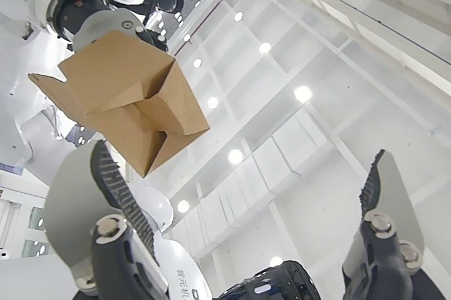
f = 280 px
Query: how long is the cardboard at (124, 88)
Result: 136 millimetres
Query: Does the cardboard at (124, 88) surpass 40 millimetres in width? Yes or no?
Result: Yes
